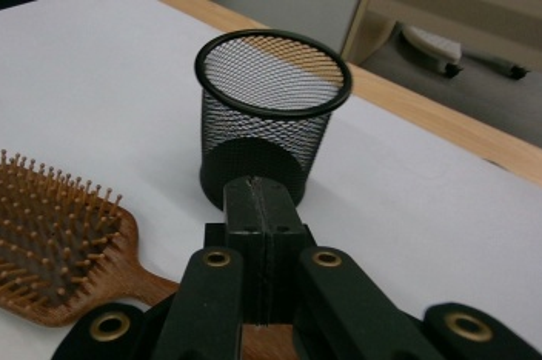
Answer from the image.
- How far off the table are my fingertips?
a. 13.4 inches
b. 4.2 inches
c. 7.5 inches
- b
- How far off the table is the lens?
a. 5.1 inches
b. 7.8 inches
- b
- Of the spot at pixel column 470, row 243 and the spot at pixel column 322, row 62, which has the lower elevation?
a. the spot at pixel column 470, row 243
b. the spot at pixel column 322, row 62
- a
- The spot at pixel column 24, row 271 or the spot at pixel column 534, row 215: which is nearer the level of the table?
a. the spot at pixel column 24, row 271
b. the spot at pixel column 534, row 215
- b
